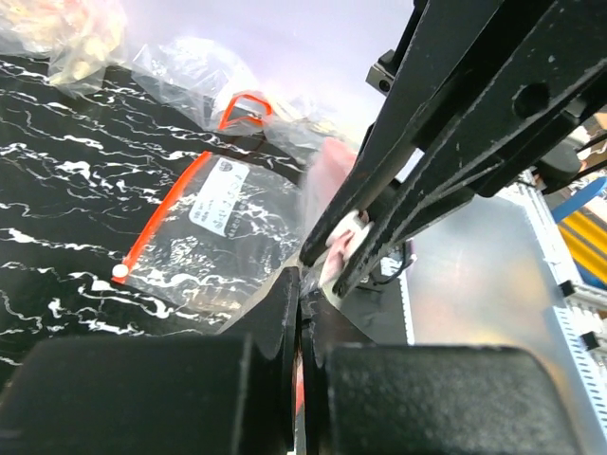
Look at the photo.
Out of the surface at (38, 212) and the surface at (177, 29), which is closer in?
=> surface at (38, 212)
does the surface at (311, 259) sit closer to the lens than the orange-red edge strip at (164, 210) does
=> Yes.
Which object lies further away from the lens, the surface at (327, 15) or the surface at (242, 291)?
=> surface at (327, 15)
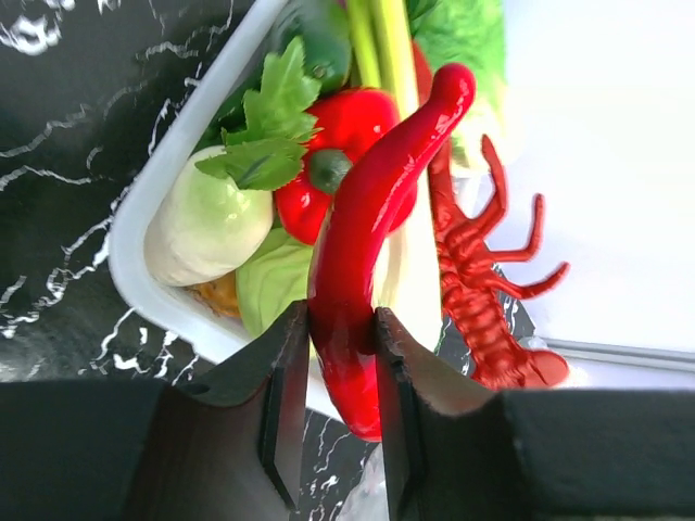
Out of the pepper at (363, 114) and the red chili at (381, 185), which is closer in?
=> red chili
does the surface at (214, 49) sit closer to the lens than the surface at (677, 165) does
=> Yes.
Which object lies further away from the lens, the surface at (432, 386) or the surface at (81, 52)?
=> surface at (81, 52)
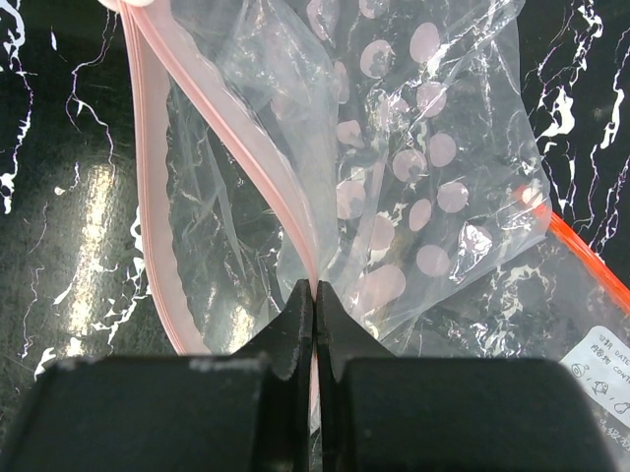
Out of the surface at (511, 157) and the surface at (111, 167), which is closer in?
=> surface at (111, 167)
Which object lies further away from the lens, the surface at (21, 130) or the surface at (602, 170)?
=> surface at (602, 170)
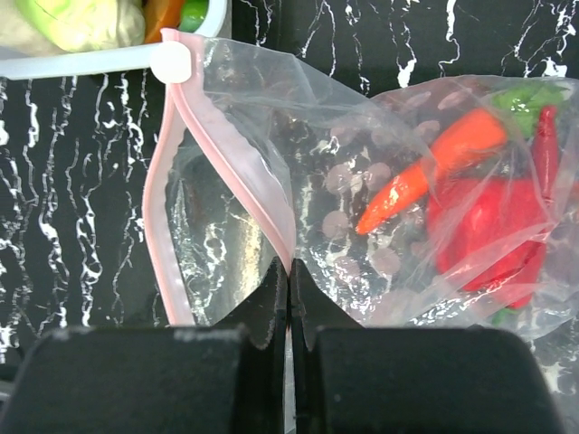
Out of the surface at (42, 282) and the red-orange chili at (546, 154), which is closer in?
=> red-orange chili at (546, 154)
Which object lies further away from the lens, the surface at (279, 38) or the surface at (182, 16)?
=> surface at (279, 38)
